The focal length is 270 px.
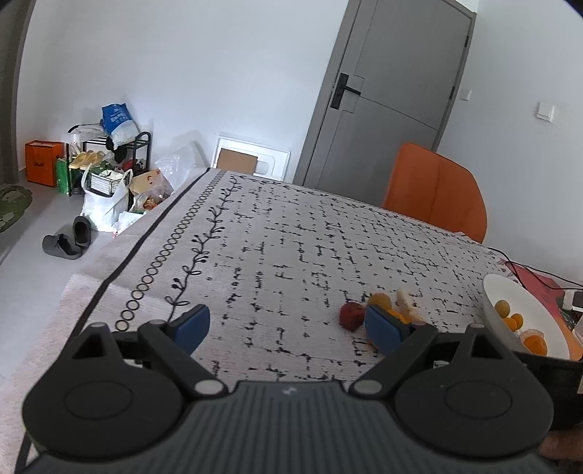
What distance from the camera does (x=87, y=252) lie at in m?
1.181

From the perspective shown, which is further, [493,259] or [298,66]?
[298,66]

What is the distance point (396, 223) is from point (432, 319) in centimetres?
26.5

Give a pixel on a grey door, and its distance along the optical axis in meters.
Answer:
(394,87), 1.411 meters

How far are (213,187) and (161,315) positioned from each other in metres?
0.264

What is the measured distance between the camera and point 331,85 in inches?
55.82

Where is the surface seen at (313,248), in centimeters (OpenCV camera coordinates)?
(2.8, 0.6, 32.7)

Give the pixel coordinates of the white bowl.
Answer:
[489,295]

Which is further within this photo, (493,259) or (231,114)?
(231,114)

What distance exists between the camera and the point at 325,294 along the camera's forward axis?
0.260 meters

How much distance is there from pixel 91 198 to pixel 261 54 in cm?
132.3

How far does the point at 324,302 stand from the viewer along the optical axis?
0.252 m

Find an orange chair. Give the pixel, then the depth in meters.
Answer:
(435, 189), 0.811 meters

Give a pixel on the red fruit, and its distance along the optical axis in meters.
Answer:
(352,315), 0.228 meters

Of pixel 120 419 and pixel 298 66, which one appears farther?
pixel 298 66

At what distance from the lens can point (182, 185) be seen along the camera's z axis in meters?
0.408

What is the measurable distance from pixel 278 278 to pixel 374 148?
1.611m

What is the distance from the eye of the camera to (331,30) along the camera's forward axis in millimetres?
1238

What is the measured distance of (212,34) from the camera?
123.1cm

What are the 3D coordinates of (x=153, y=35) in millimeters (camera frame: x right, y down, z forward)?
(-873, -1333, 1180)

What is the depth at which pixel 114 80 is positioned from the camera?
1.306 m
